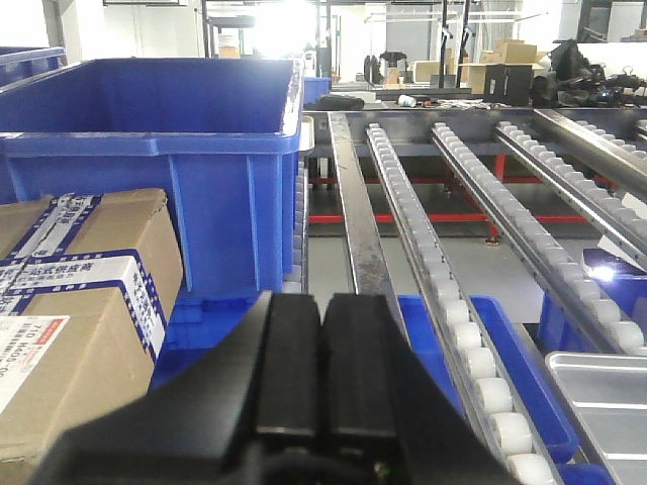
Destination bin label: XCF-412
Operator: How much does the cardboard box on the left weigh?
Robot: Can't tell from the photo.
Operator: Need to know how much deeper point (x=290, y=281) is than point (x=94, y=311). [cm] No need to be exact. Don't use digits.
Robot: Twenty-two centimetres.
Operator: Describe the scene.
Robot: A dark gripper reaches in from the bottom edge toward a rack with metal rails and rows of pale rollers. Blue plastic bins and a taped cardboard box are on the left, and a metallic tray is at the lower right. More boxes and assorted items are in the background.
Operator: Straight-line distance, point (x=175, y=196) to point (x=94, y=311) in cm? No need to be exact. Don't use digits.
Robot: Fifteen centimetres.
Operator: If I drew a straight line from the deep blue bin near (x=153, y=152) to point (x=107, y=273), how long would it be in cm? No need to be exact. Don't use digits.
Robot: Eleven centimetres.
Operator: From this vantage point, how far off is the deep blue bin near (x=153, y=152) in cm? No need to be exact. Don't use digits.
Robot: Thirty-nine centimetres.
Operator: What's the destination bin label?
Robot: XCF-412
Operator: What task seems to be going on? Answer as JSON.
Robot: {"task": "handling or sorting items at a roller rack"}
